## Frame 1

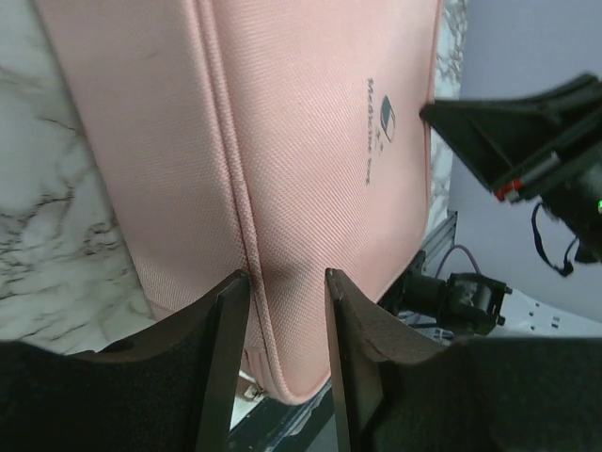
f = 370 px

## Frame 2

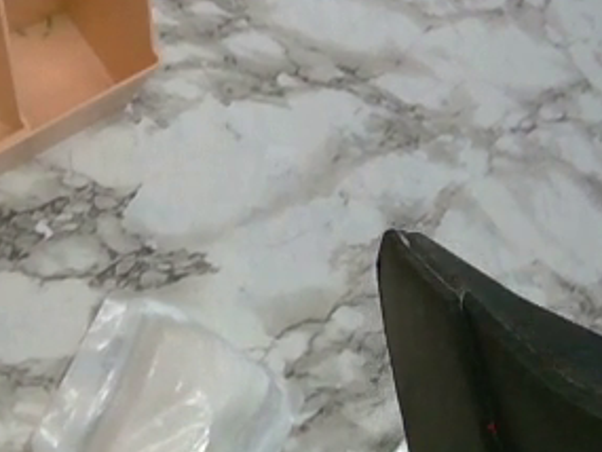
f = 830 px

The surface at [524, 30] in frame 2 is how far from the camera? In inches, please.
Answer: 26.2 inches from the camera.
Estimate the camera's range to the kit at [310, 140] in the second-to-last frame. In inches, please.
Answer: I'd estimate 5.7 inches.
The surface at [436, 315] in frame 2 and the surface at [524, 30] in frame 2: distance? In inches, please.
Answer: Just about 23.3 inches.
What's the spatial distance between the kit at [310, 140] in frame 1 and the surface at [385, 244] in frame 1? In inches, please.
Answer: Somewhere around 4.6 inches.
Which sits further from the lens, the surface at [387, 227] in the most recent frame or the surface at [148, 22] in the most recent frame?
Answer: I'd go with the surface at [387, 227] in the most recent frame.
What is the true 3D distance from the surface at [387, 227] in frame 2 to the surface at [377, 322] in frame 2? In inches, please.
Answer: Around 2.4 inches, point to point.
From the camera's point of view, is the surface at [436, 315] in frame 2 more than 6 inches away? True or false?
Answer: False
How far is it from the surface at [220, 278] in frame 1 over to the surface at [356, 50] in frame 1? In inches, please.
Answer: Just about 4.6 inches.
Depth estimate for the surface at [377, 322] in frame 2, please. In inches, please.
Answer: 18.6 inches.
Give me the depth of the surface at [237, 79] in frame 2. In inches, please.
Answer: Looks like 18.8 inches.
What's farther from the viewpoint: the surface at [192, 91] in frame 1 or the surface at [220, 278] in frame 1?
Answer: The surface at [220, 278] in frame 1 is the farther one.
